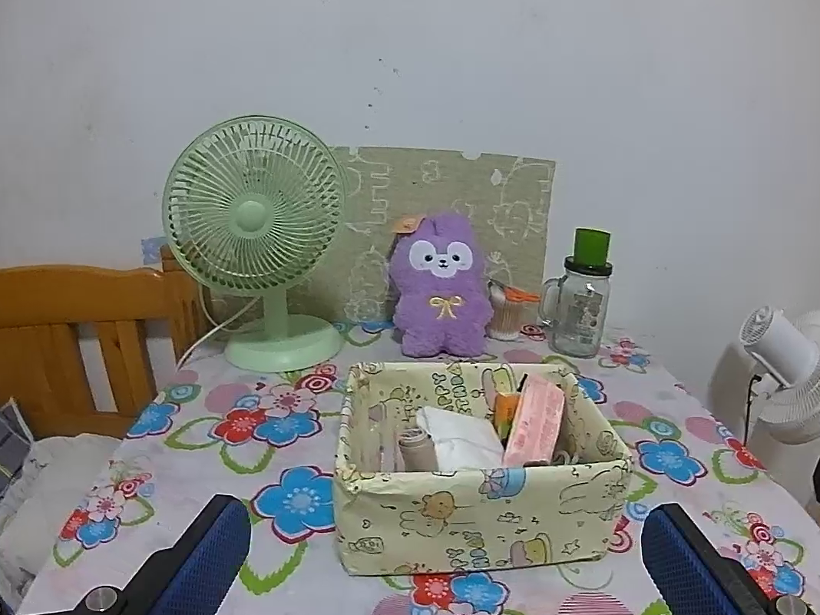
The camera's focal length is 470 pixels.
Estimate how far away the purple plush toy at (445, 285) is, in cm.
67.3
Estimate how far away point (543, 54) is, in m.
0.622
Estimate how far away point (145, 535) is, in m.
0.315
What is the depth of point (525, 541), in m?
0.307
